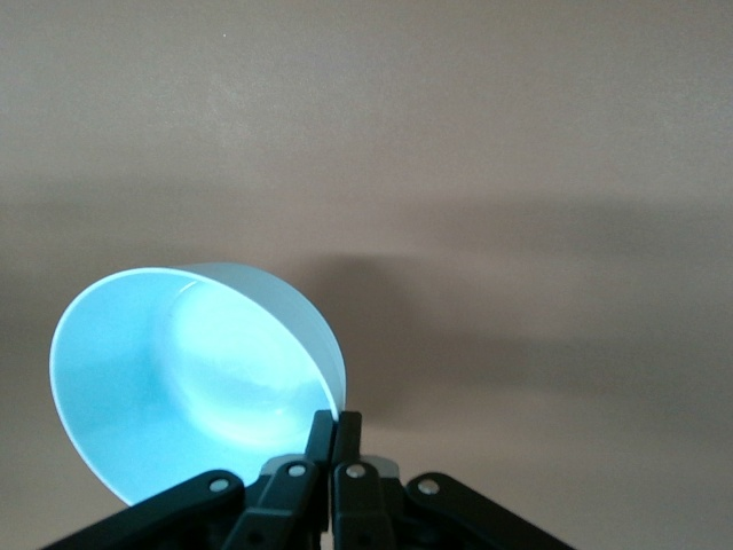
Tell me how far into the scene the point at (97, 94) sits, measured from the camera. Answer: Depth: 0.268 m.
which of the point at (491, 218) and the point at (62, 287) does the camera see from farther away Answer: The point at (62, 287) is the more distant one.
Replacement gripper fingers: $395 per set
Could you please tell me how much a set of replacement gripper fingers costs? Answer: A set of replacement gripper fingers costs $395.
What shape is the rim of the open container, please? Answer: Round, appearing oval
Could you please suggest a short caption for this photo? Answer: Black gripper at a pale blue cup
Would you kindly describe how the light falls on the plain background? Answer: The light is uneven, with soft, dark shadows spreading across the background to the right.
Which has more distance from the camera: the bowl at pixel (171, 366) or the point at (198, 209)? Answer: My answer is the point at (198, 209).
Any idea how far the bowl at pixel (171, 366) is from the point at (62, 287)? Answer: Roughly 0.171 m.
